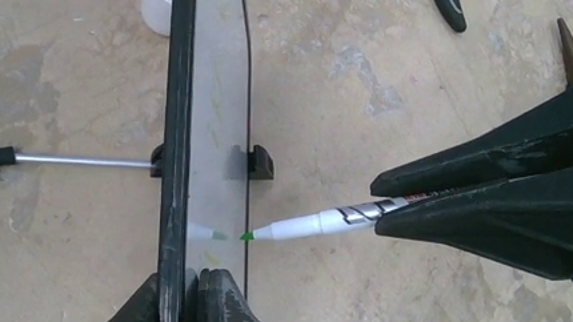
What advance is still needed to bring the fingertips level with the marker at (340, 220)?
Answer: Roughly 6.3cm.
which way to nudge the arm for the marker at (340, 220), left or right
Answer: Pretty sure it's right.
